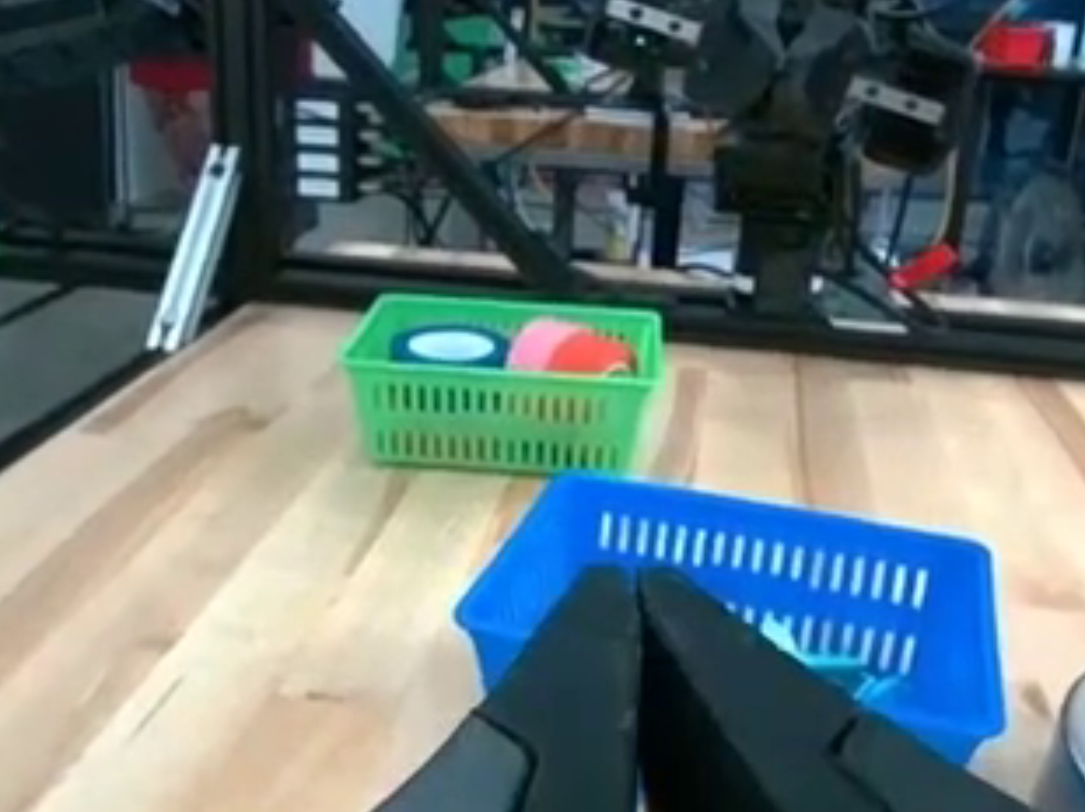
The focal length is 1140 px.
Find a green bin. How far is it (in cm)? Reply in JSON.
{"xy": [505, 386], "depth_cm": 54.4}
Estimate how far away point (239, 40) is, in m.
0.727
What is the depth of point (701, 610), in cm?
9.5
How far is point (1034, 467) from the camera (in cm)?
59.5
